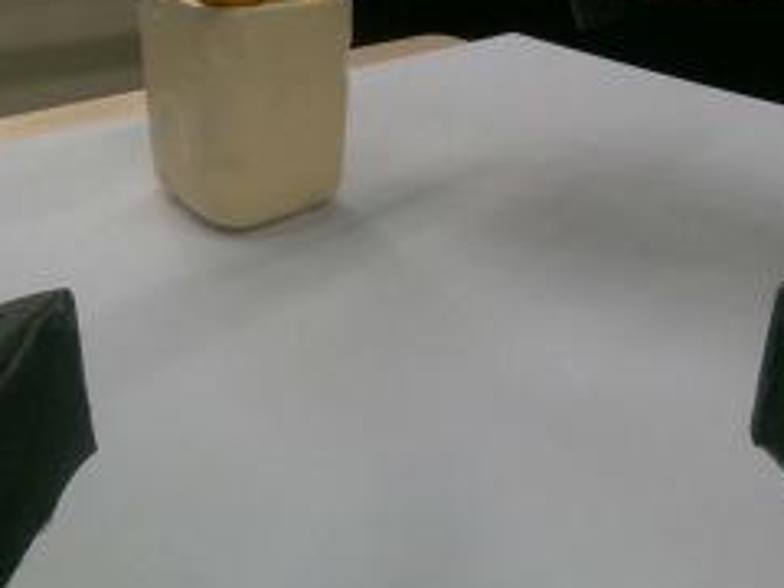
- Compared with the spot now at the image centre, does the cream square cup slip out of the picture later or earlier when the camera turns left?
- Later
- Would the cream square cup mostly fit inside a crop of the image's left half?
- Yes
